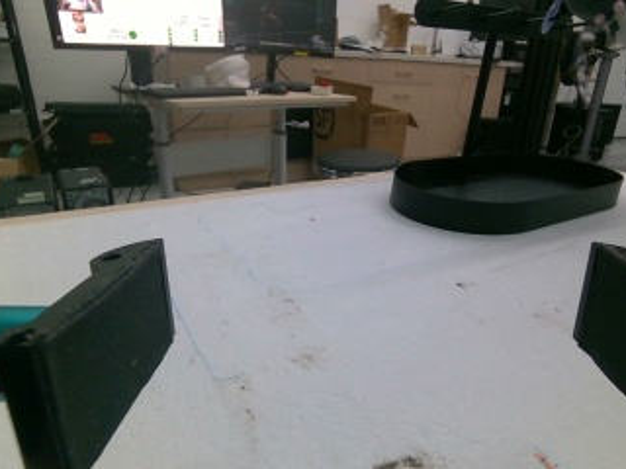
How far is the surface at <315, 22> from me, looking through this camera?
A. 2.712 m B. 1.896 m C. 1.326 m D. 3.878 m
B.
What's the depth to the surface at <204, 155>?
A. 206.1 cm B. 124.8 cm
A.
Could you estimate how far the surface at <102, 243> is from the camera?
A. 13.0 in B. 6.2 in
A.
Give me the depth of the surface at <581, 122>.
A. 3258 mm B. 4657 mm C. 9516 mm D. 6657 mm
A.
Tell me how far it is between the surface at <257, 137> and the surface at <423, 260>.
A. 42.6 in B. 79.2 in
B.
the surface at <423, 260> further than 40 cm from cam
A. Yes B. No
B.
